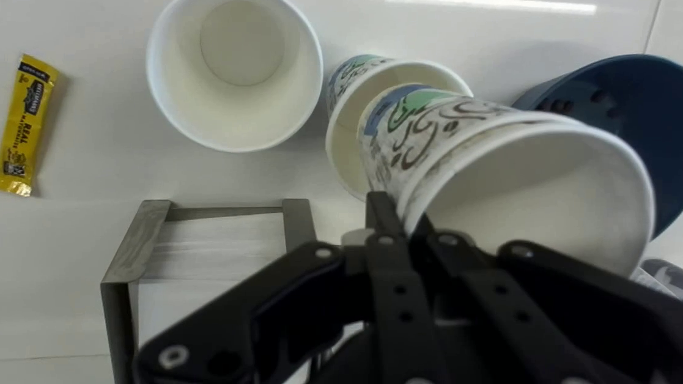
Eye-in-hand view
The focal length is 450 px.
If a person looks straight into the lens, is the yellow packet at (36, 74) on their left side relative to the printed white cup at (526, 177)?
No
If a strip of tape covers one side edge of the picture far enough to hide the yellow packet at (36, 74) but not the printed white cup, which edge is it on: right or left?
Left
To make the yellow packet at (36, 74) as far from the camera as the printed white cup, which way would the yellow packet at (36, 74) need to move, away from the camera or toward the camera?
Toward the camera
Should the photographer's focus distance for the printed white cup be set farther or nearer compared with that for the yellow packet at (36, 74)?
Nearer
